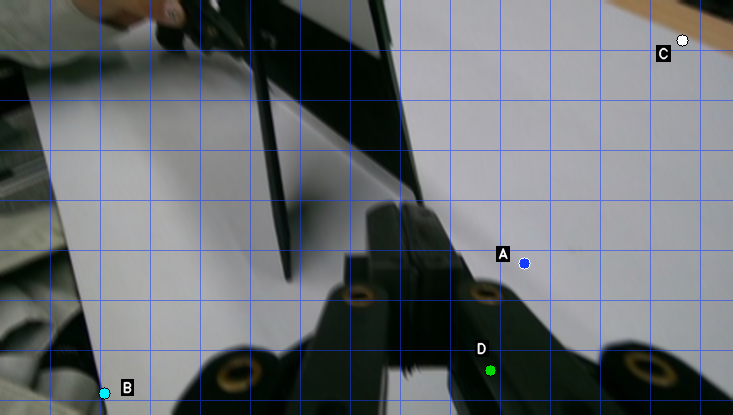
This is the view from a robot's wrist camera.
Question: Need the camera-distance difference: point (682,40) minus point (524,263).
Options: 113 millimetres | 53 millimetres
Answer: 113 millimetres

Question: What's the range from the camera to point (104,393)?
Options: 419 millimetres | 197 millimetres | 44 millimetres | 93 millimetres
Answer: 197 millimetres

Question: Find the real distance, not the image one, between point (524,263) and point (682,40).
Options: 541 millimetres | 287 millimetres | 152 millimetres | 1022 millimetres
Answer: 287 millimetres

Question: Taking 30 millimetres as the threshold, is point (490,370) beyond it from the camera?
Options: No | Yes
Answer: Yes

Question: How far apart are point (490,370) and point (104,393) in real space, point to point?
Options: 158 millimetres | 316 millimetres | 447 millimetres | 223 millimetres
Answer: 223 millimetres

